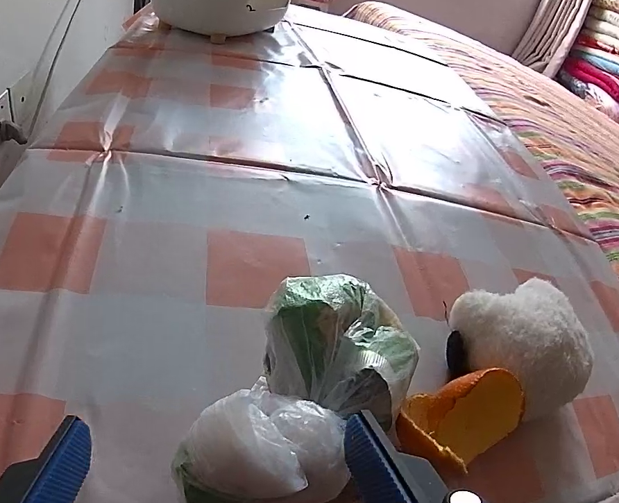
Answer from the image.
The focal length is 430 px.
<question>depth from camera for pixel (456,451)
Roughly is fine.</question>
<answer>0.16 metres.</answer>
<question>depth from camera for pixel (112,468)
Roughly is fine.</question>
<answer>0.13 metres.</answer>
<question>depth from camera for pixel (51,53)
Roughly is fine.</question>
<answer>0.67 metres.</answer>
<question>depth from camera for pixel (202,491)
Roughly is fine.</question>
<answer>0.10 metres.</answer>
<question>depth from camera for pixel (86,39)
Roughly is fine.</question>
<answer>0.85 metres.</answer>
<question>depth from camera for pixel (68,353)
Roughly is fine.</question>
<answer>0.16 metres.</answer>
